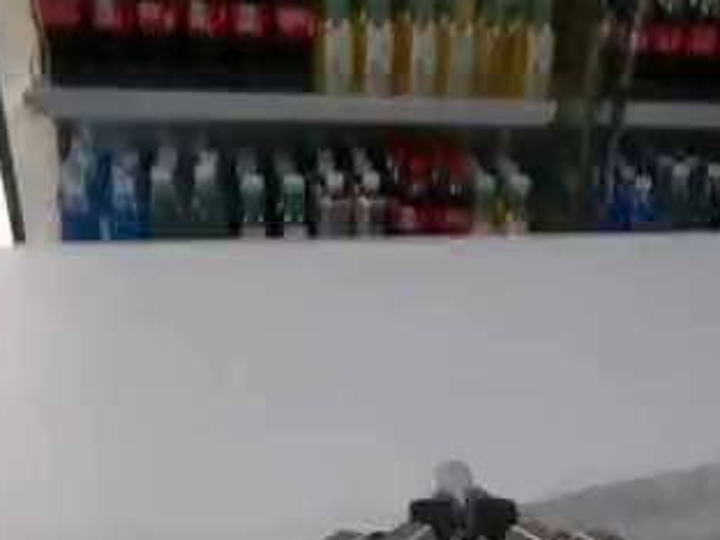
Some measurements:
Q1. Is the spot at 208,31 nearer the camera than the spot at 160,356 is? (Y/N)
A1. N

Q2. Please determine how far apart the spot at 201,488 and the spot at 105,35 are. Measure in meters.
A2. 1.06 m

Q3. Would the spot at 105,35 be farther from the viewpoint than the spot at 688,227? (Y/N)
A3. N

Q4. Need depth of the spot at 201,488 from the camera. Measure in meters.
A4. 0.37 m

